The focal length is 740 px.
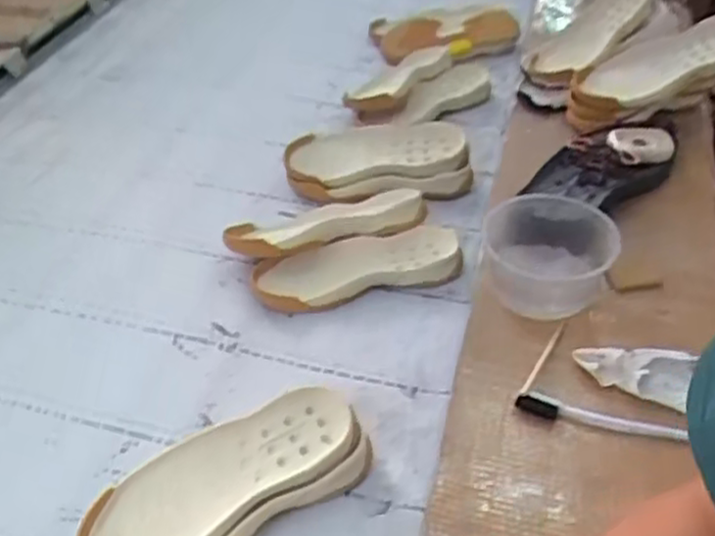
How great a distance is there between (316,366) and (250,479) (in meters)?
0.171

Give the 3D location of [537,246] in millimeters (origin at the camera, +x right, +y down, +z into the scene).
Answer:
(197, -23, 815)

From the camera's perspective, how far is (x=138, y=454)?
69.4 cm

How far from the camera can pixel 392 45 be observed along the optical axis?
4.242ft

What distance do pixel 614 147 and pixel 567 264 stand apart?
18.5 cm

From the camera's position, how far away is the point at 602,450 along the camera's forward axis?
0.643 metres

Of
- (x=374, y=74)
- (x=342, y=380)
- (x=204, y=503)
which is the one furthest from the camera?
(x=374, y=74)

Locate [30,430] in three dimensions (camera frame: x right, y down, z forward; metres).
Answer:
(-0.313, 0.156, 0.712)

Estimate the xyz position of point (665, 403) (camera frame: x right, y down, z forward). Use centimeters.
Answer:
(28.5, 12.6, 68.8)

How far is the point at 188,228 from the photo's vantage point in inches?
40.89

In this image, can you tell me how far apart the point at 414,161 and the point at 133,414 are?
1.621 feet

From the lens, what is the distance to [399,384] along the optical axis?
0.751 meters

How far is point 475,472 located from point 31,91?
1.005 metres

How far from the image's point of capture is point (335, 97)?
1.304 metres

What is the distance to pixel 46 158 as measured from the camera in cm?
109.4

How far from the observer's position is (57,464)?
68.3 cm

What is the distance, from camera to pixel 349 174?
0.989 m

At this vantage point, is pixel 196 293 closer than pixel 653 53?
Yes

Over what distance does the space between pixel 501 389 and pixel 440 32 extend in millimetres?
790

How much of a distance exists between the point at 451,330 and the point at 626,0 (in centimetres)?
61.3

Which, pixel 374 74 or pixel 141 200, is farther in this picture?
pixel 374 74

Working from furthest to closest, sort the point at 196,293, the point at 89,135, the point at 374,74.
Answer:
the point at 374,74, the point at 89,135, the point at 196,293

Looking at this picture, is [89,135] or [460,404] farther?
[89,135]
